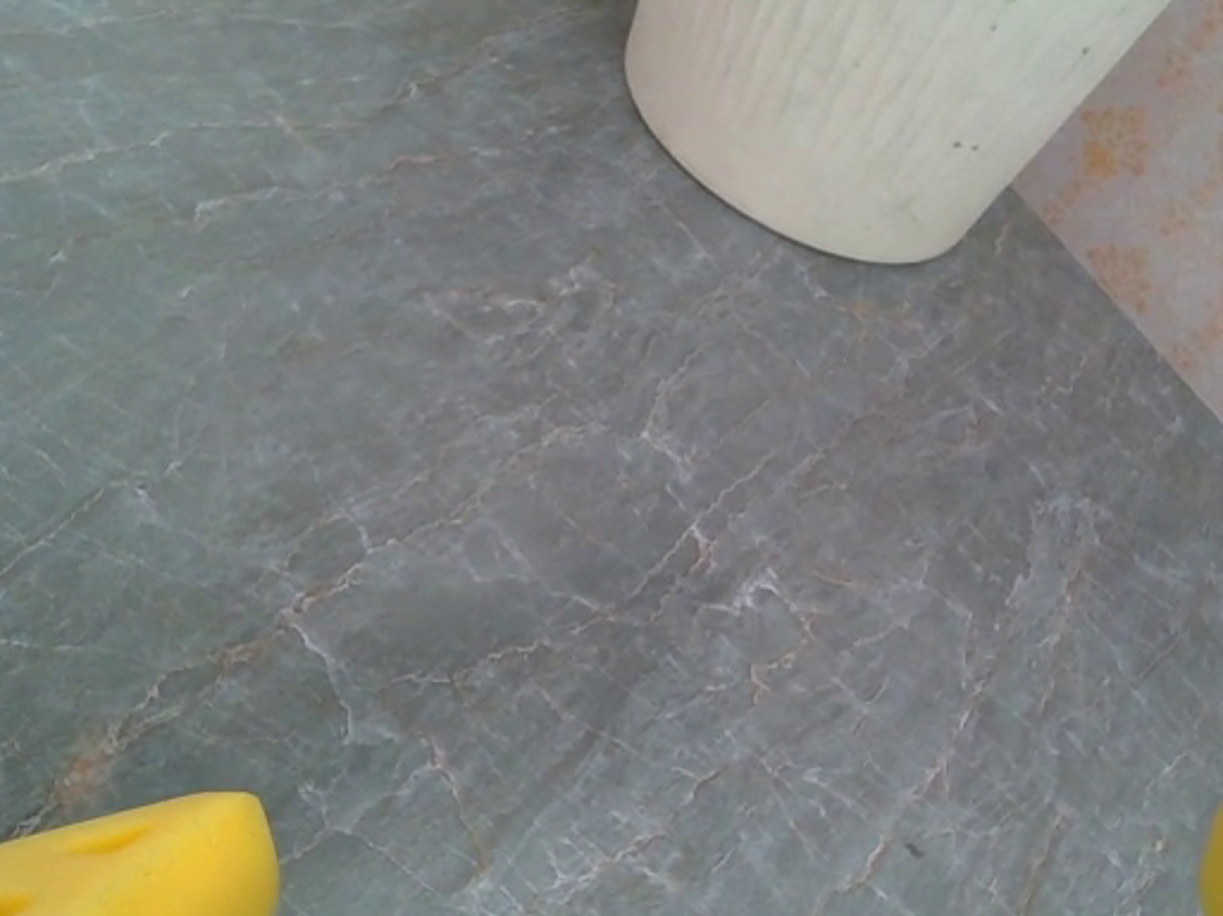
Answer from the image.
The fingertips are 18.1 centimetres off the countertop.
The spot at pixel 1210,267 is 2.2 centimetres above the countertop.
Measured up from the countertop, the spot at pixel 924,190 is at 5.1 centimetres.
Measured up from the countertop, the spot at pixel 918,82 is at 10.4 centimetres.
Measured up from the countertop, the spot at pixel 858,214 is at 3.0 centimetres.
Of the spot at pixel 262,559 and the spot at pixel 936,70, the spot at pixel 936,70 is higher.
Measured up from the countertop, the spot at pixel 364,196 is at 0.0 centimetres.
